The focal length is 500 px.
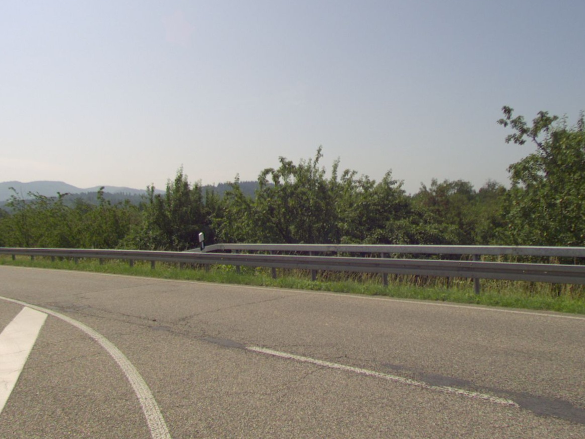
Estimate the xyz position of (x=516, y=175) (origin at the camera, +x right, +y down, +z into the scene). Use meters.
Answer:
(5.49, -1.06, 12.28)

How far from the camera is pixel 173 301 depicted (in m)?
10.8

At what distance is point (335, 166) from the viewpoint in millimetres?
20104

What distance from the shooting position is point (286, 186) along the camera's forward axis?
1863 centimetres

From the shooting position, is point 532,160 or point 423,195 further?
point 423,195

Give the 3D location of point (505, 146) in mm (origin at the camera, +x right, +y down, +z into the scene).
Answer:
(5516, -1834, 12930)

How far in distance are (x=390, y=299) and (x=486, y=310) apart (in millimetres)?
2027

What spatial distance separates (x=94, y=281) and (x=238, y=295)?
706cm

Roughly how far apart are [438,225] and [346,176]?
13.9 ft

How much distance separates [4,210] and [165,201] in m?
19.1

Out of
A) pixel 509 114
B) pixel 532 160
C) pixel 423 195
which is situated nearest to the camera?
pixel 509 114

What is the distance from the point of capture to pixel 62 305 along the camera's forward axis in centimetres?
1084

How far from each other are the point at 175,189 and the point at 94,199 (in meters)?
9.06

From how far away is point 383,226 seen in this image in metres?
17.9

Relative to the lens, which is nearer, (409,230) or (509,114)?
(509,114)

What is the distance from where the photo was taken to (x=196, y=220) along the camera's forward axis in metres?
24.4

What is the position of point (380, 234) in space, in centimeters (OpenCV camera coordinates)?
(296, 50, 1686)

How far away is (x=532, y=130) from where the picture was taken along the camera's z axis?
13.3 m

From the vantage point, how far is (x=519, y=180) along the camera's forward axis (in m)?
12.5

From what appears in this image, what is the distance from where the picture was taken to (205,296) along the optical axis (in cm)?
1151

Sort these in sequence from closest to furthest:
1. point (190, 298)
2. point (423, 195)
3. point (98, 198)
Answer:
point (190, 298) < point (98, 198) < point (423, 195)

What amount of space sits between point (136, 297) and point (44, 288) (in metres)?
4.66

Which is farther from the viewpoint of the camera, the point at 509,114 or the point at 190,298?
the point at 509,114
